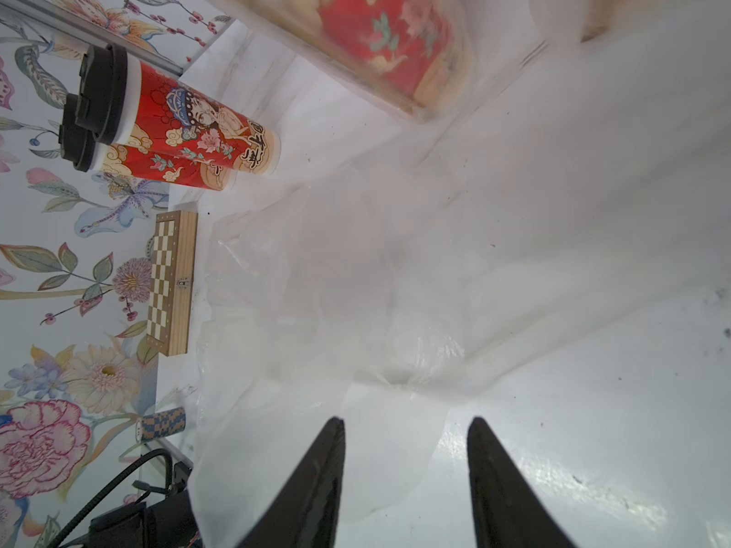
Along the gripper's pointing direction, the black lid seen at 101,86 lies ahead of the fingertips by 24.7 cm.
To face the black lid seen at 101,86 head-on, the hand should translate 27.4 cm to the left and 9.7 cm up.
